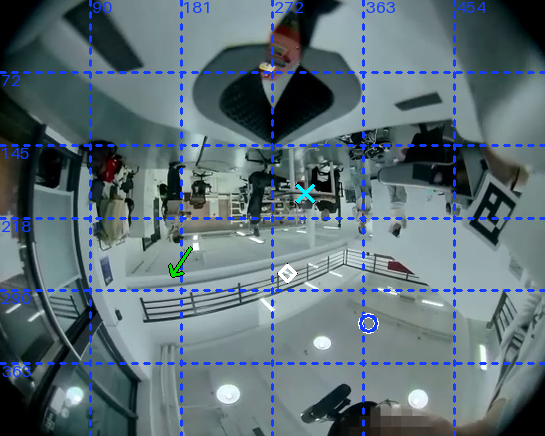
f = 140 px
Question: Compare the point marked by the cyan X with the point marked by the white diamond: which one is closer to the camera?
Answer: The point marked by the cyan X.

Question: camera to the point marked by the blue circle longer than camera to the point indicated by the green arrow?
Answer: Yes.

